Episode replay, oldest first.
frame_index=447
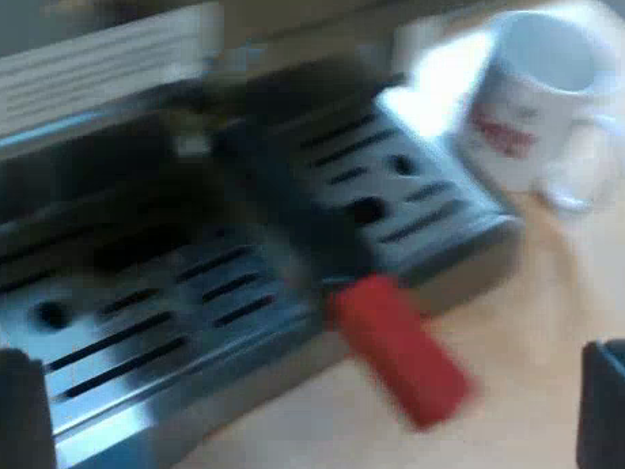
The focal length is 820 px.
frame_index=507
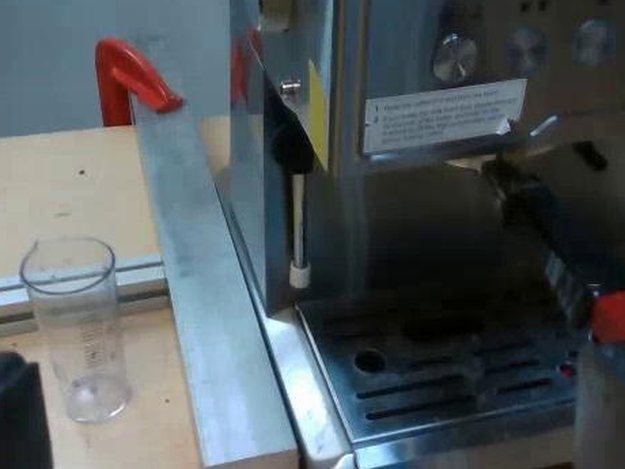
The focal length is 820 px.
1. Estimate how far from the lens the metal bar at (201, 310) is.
About 533 millimeters.
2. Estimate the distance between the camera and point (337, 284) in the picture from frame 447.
About 254 millimeters.
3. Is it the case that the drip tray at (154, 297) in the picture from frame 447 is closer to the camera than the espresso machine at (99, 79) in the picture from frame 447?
No.
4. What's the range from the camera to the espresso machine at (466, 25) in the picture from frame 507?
About 317 millimeters.
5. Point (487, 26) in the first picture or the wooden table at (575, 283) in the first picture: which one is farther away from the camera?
Point (487, 26) in the first picture.
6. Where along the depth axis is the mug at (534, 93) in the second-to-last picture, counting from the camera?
About 502 millimeters.
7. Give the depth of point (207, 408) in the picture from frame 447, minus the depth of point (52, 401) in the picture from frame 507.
-150 millimeters.
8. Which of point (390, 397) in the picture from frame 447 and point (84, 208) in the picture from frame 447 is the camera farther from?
Point (84, 208) in the picture from frame 447.
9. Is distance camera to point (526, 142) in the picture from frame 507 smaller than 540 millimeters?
Yes.
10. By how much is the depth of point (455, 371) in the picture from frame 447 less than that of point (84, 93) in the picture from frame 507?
819 millimeters.
